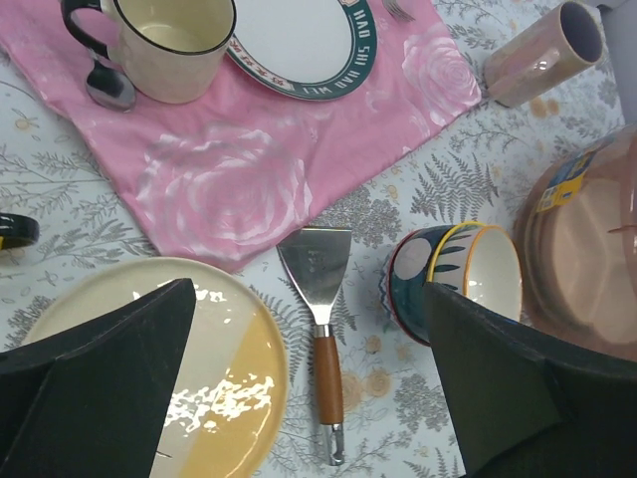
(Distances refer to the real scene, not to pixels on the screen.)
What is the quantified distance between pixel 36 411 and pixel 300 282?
31.7 centimetres

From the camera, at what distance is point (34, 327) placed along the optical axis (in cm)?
28.4

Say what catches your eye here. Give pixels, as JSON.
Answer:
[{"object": "stacked bowls", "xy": [468, 279]}]

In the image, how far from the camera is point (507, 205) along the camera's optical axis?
1.739 feet

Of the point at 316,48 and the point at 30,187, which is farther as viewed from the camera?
the point at 316,48

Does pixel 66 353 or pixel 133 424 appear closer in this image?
pixel 66 353

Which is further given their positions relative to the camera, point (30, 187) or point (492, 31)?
point (492, 31)

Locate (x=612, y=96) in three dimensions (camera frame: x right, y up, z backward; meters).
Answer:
(0.549, 0.266, -0.702)

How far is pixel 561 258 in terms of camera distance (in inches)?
18.44

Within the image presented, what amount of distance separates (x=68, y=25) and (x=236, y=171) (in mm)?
165

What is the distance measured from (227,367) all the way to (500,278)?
0.26 metres

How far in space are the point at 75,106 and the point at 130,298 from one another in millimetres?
160

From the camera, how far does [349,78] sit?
17.01 inches

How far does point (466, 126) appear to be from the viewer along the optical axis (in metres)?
0.52

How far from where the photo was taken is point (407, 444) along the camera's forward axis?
40.2cm

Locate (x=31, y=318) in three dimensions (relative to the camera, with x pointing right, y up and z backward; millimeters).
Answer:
(-210, -57, -290)

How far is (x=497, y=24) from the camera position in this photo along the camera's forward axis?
0.60m

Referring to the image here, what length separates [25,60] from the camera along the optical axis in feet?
1.00
